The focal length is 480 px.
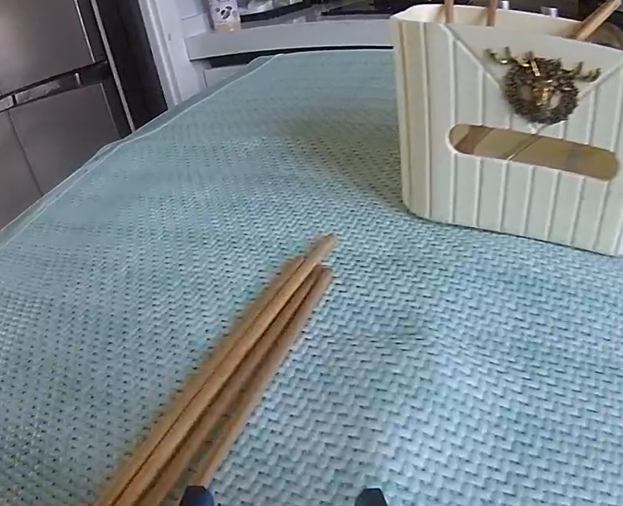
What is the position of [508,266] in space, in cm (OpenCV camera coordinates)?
(10.7, 0.3, 24.5)

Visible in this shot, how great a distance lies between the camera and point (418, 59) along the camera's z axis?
23.9cm

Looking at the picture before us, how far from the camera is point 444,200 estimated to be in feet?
0.920

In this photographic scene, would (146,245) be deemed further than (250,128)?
No

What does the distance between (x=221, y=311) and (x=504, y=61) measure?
199 millimetres

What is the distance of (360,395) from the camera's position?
187mm

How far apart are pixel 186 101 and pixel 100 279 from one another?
0.423 m

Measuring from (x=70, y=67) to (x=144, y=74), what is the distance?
0.748 feet

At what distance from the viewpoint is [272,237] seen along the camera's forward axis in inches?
11.84

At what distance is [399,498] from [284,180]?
0.268 meters

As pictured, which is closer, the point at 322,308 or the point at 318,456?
the point at 318,456

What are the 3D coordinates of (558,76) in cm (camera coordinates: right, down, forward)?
(12.3, -9.7, 20.8)

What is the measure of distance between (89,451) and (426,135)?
238mm

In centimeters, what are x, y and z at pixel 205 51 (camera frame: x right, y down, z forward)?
(-19.8, -41.3, 87.9)

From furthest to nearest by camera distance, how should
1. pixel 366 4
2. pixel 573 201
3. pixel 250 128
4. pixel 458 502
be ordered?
pixel 366 4, pixel 250 128, pixel 573 201, pixel 458 502

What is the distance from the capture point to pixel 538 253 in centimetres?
25.3

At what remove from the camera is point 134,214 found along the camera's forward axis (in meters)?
0.363

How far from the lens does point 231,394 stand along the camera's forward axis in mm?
193

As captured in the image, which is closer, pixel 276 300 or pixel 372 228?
pixel 276 300

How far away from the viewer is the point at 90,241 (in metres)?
0.339

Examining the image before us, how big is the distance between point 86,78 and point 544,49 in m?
0.997

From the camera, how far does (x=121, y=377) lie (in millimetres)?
215

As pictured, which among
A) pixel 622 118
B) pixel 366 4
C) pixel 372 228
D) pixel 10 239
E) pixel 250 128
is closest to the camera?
pixel 622 118
